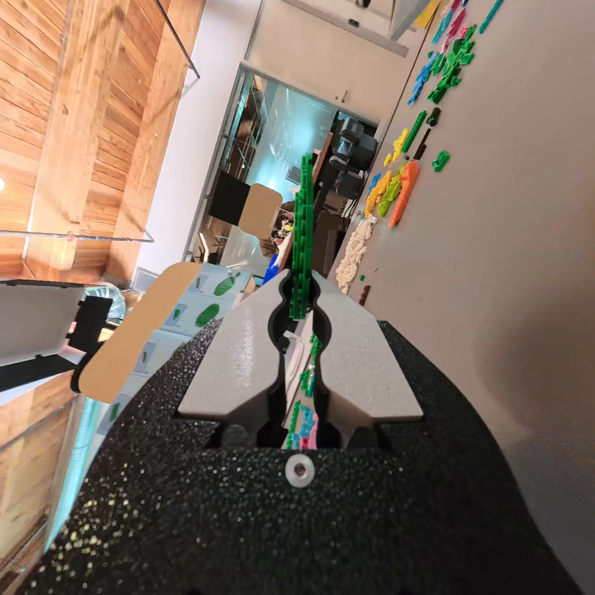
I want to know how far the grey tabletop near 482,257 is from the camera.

Depth: 13.2 cm.

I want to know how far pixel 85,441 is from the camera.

Depth: 359.8 cm.

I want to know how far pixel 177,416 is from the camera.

Depth: 6.3 cm.

